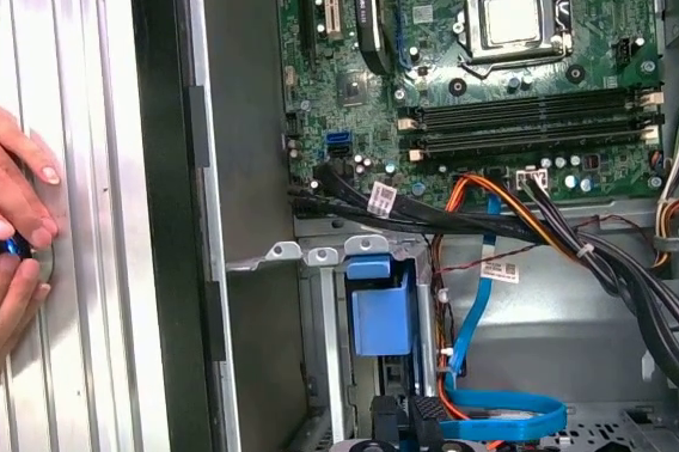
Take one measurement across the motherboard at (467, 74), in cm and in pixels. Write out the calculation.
Actual span ≈ 24.8 cm
Edge pixels: (283, 74), (660, 74)
Span in the image = 660 − 283 = 377 px
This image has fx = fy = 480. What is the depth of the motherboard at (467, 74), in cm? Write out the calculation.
Depth = focal length × actual span ÷ span in the image = 480 × 24.8 ÷ 377 = 31.6 cm
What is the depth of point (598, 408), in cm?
32.7
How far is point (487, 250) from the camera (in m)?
0.280
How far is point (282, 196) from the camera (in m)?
0.314
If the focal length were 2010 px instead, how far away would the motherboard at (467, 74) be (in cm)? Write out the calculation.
Depth = focal length × actual span ÷ span in the image = 2010 × 24.8 ÷ 377 = 132.2 cm
